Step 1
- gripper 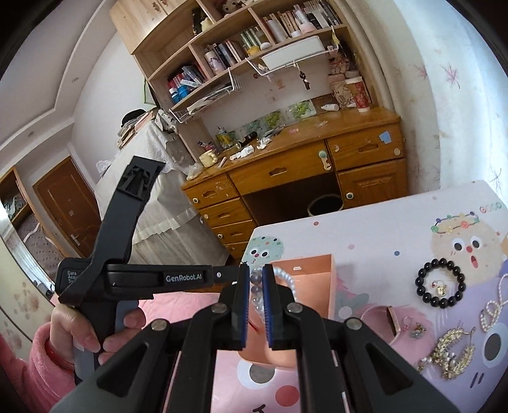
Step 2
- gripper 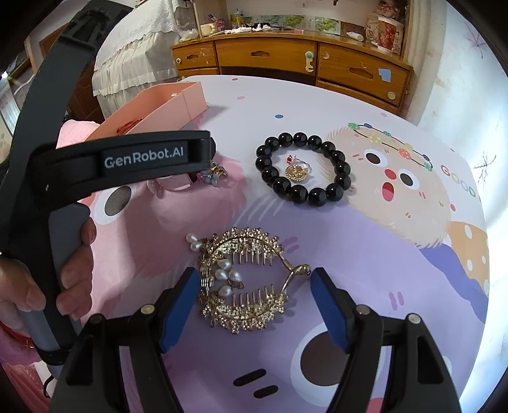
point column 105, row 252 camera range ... 14.6 centimeters
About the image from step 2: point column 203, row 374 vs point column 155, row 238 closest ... point column 203, row 374
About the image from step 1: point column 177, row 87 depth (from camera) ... 98.8 centimeters
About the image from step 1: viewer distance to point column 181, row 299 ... 62.7 centimeters
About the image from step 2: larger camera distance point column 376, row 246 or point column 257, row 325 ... point column 376, row 246
